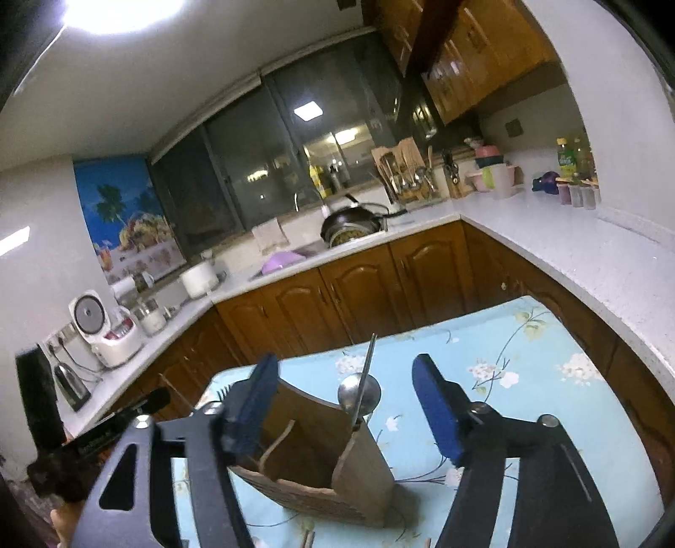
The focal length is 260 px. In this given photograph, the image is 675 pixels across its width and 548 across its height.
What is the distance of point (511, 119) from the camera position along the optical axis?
96.0 cm

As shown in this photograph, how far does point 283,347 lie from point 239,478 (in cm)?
119.0

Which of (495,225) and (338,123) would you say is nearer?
(495,225)

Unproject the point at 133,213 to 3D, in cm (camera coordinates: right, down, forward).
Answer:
(-170.7, -62.7, 154.5)

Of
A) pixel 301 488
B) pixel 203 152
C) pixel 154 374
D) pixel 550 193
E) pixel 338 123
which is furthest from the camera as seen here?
pixel 203 152

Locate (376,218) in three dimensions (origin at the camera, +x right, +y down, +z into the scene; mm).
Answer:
(163, -350, 1234)

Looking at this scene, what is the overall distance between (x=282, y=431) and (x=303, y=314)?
112.5cm

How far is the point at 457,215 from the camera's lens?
102.4 centimetres

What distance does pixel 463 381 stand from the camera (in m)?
0.33

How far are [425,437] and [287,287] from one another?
1107 mm

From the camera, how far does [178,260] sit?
1.97 metres

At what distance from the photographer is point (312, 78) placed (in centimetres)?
142.2

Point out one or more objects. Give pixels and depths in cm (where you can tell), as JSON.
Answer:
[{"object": "holder", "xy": [321, 476], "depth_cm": 22.3}, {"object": "white countertop", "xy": [570, 249]}, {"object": "cloth", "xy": [527, 371], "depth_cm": 28.4}, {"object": "wooden cabinets", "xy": [359, 291], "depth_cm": 124.9}, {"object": "fork tines", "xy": [224, 392]}, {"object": "spoon", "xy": [360, 396], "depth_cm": 18.5}]

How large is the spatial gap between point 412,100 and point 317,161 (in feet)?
2.68

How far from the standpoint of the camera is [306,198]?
1695 mm

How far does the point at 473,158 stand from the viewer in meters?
1.33

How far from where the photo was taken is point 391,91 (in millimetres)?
1396

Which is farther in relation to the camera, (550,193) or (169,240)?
(169,240)
